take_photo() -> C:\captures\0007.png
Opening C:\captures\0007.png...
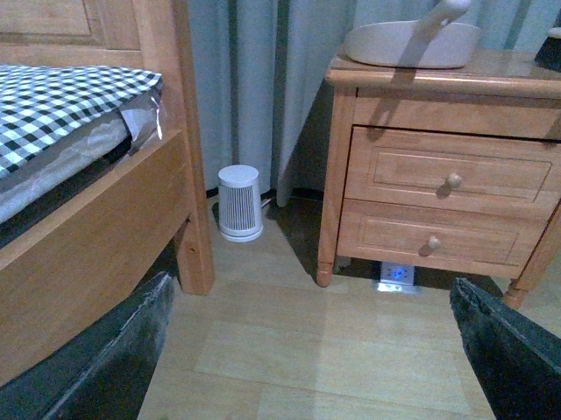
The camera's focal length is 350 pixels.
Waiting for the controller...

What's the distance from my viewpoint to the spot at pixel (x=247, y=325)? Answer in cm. 73.8 centimetres
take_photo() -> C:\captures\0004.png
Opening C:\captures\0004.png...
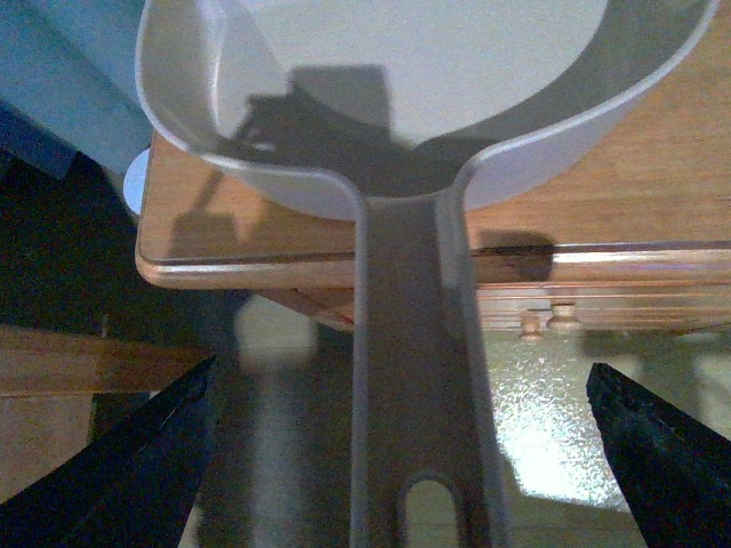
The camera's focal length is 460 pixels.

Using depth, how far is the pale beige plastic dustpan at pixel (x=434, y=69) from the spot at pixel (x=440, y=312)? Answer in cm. 14.1 centimetres
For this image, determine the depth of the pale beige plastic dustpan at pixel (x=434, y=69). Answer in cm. 20.6 centimetres
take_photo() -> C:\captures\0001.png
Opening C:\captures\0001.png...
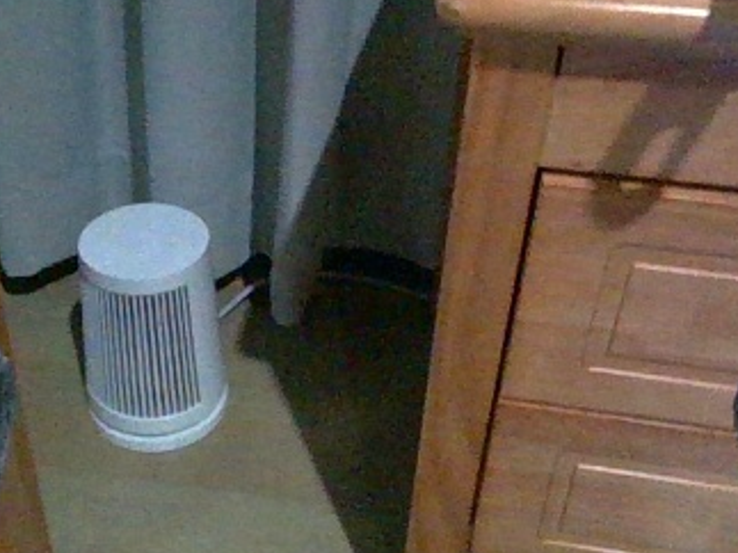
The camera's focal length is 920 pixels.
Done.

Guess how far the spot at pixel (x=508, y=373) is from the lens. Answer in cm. 52.1 centimetres
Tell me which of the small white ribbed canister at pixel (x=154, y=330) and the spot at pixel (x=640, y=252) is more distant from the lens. the small white ribbed canister at pixel (x=154, y=330)
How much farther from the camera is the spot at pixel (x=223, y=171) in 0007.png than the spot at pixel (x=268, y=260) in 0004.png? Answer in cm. 73.1 centimetres
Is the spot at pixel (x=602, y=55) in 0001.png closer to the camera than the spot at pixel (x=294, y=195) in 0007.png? yes
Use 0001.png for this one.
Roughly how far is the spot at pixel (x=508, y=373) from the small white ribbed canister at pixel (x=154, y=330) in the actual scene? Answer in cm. 35.8 centimetres
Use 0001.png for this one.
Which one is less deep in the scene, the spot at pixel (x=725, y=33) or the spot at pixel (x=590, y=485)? the spot at pixel (x=725, y=33)
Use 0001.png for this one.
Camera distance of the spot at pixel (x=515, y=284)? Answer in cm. 48.6 centimetres
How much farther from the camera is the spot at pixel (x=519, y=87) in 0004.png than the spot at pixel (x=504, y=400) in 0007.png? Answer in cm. 12.0 centimetres
